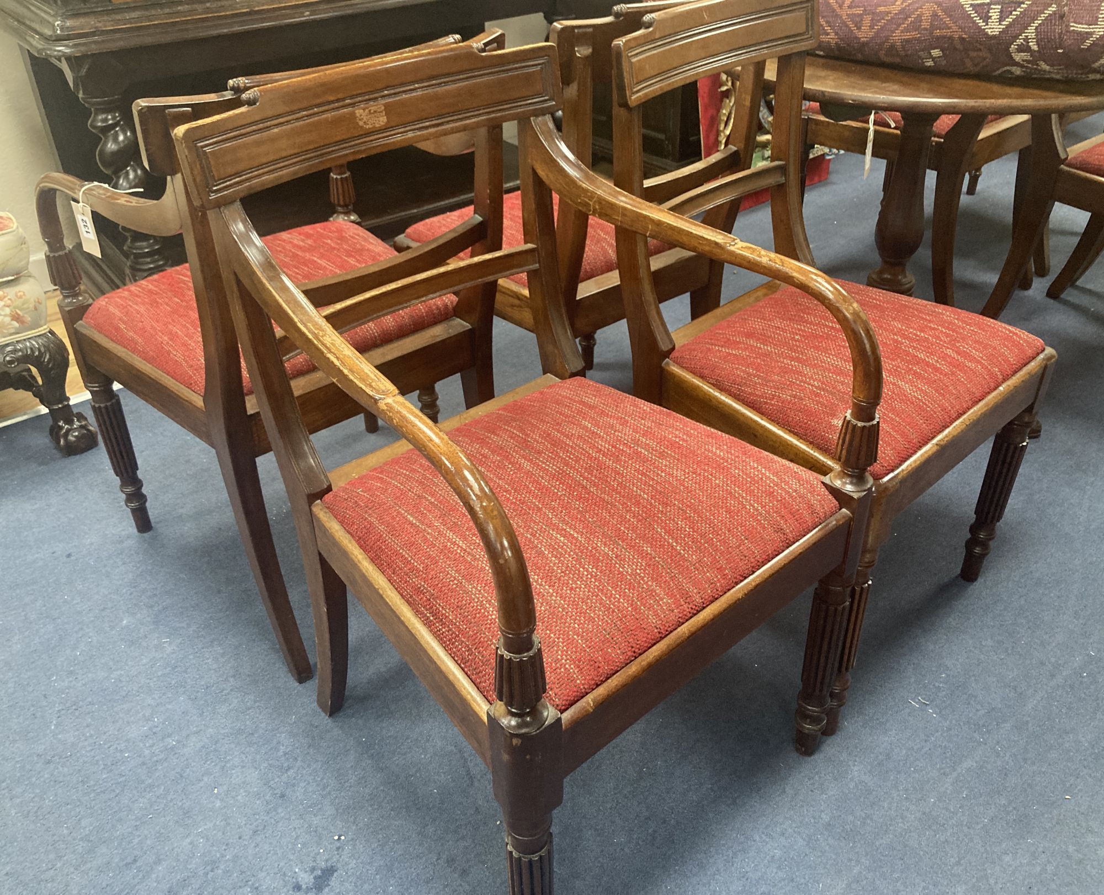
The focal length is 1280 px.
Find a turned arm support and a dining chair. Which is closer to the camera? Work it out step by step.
Turned arm support: pixel (394, 416), depth: about 115.8 cm
Dining chair: pixel (525, 478), depth: about 140.0 cm
Comparison: 115.8 < 140.0
Answer: turned arm support
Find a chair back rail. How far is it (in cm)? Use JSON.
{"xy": [361, 116], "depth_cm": 138.3}
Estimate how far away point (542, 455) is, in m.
1.433
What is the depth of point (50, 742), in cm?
167.5
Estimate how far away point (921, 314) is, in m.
1.702
